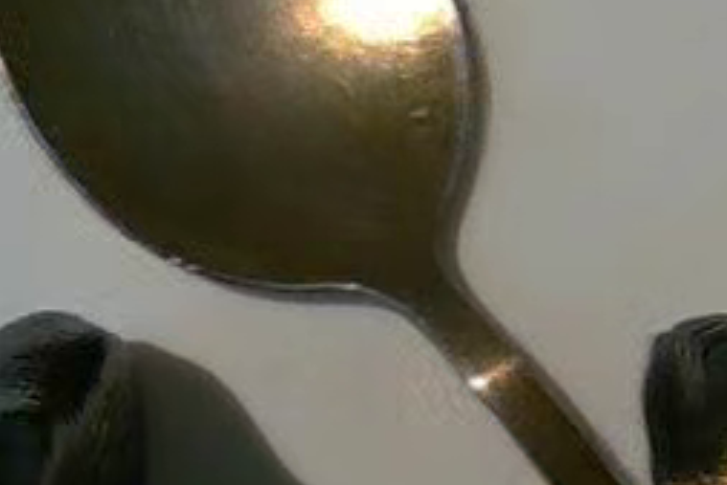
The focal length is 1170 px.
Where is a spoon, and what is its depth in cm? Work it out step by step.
Location: (251, 116)
Edge pixels: (197, 272), (465, 4)
Size in pixels = √((465 - 197)² + (272 - 4)²) = 379 px
True size ≈ 3.8 cm
Distance = focal length × true size / size in pixels = 1170 × 3.8 / 379 = 11.7 cm
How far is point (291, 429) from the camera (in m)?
0.10
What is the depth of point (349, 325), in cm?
10.4
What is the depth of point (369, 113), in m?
0.11
